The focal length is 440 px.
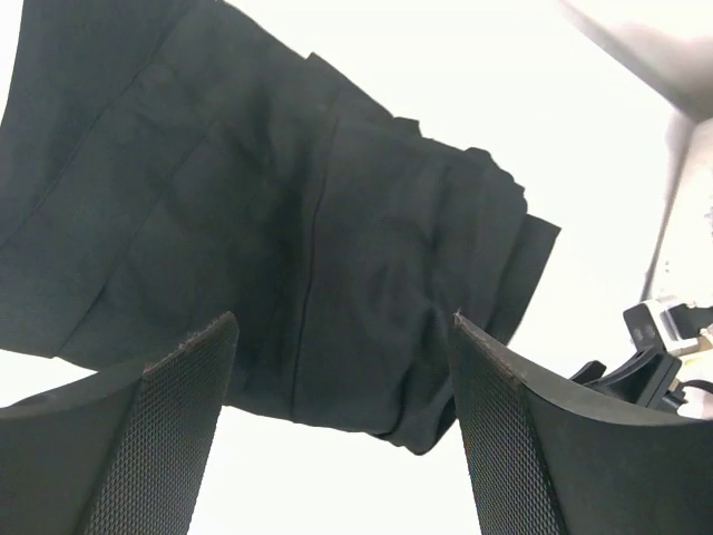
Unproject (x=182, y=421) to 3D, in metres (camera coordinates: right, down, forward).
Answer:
(-0.042, 0.036, 0.106)

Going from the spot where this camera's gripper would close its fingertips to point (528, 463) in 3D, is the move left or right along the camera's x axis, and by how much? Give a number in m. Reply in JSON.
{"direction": "right", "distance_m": 0.038}

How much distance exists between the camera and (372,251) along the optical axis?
0.914 feet

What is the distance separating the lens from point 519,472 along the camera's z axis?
8.4cm

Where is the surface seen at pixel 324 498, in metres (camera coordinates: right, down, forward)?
(-0.023, 0.161, 0.309)

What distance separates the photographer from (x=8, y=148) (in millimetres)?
194

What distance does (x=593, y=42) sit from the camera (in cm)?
40.7

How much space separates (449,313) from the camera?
1.000 feet

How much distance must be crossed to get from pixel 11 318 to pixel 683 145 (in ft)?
2.096

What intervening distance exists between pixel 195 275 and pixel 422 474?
0.249 meters

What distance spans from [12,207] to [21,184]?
0.011 m

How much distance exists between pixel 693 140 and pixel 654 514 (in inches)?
23.62

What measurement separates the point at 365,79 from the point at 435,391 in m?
0.219

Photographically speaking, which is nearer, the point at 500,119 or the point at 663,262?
the point at 500,119

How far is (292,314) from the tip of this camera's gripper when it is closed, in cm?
11.1

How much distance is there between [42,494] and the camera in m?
0.061

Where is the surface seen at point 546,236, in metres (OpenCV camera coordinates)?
(0.149, -0.027, 0.342)

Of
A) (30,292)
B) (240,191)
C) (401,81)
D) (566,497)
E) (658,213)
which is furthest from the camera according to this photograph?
(658,213)

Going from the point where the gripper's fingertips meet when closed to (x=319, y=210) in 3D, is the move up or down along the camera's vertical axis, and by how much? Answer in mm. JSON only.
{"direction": "up", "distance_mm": 54}

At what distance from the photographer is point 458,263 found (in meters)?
0.308

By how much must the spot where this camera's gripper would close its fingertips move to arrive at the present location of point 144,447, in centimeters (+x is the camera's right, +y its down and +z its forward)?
(-3.7, 1.9, -6.2)

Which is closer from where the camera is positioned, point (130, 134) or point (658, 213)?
point (130, 134)

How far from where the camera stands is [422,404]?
0.308 meters

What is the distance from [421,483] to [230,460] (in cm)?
16.6

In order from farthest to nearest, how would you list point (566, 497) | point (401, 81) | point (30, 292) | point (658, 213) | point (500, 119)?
1. point (658, 213)
2. point (500, 119)
3. point (401, 81)
4. point (30, 292)
5. point (566, 497)

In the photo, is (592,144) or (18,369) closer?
(18,369)

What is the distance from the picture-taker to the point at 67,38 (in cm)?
19.8
